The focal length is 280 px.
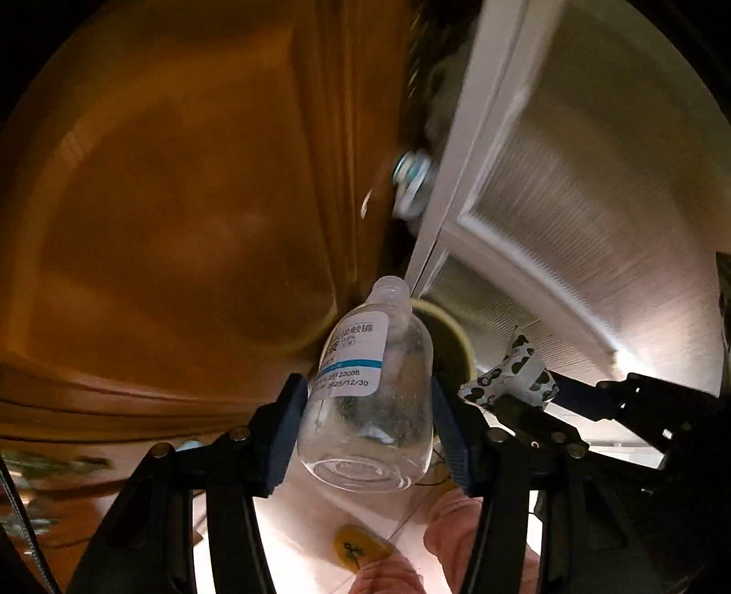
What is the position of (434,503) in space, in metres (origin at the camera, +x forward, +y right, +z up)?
(0.496, 0.153, -0.418)

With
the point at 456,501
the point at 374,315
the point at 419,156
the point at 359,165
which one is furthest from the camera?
the point at 456,501

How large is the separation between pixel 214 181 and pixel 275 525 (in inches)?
25.79

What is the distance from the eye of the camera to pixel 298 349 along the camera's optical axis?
1.170 feet

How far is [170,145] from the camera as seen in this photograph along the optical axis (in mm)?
69

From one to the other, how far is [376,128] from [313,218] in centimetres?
8.0

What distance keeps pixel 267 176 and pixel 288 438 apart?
4.75 inches

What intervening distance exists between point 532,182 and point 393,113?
11.1 centimetres

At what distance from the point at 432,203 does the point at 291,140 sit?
146 millimetres

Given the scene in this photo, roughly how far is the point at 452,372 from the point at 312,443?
38.0 centimetres

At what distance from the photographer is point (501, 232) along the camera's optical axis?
219 millimetres

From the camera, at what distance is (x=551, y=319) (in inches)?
9.30

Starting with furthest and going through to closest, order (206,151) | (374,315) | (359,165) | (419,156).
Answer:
(419,156)
(359,165)
(374,315)
(206,151)

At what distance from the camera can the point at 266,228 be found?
0.505 ft

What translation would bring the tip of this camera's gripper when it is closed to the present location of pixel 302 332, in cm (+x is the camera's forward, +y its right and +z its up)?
(20.0, -7.2, 0.9)

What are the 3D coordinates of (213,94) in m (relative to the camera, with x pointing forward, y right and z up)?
(0.068, -0.054, 0.077)

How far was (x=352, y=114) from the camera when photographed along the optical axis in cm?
14.0

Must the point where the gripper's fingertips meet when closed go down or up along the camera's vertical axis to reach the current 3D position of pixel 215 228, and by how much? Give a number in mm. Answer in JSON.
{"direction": "up", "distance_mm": 74}

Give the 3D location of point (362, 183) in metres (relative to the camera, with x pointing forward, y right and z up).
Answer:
(0.213, -0.001, 0.103)

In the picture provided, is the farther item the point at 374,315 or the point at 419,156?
the point at 419,156

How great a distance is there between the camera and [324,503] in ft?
1.614

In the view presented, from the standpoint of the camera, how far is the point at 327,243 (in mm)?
235

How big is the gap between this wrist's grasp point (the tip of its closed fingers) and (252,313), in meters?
0.115

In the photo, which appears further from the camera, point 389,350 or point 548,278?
point 548,278

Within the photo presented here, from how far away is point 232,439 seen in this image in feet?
0.234

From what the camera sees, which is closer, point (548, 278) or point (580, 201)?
point (580, 201)

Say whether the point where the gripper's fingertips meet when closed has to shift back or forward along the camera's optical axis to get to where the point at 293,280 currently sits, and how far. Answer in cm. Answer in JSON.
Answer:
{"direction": "forward", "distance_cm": 9.7}
